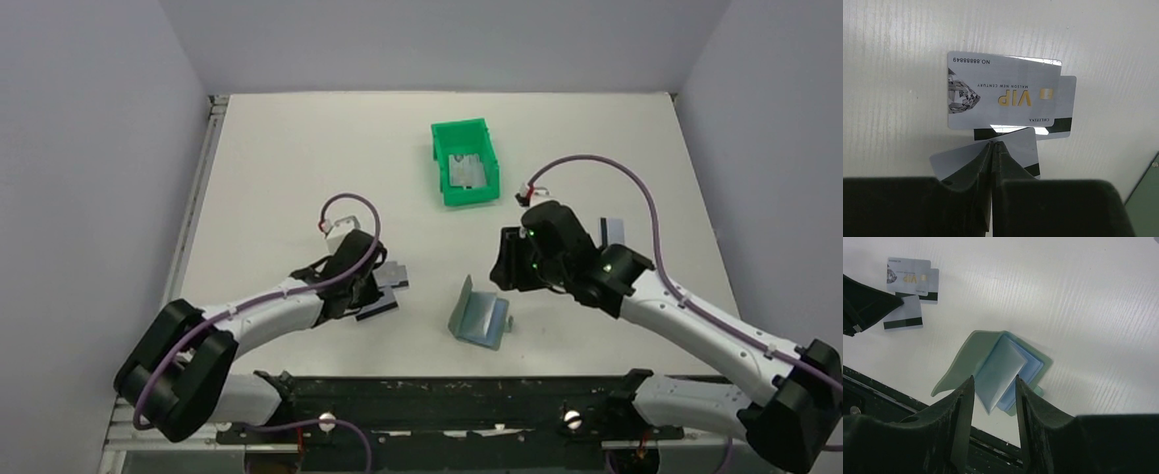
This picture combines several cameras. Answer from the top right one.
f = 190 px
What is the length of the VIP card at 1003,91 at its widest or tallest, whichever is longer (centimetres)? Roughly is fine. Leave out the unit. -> 9
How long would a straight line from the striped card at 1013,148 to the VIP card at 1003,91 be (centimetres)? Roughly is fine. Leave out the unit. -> 5
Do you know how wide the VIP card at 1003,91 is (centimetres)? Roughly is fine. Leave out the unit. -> 5
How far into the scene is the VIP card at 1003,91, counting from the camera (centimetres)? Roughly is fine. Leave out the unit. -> 14
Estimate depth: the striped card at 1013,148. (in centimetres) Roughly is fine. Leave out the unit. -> 16
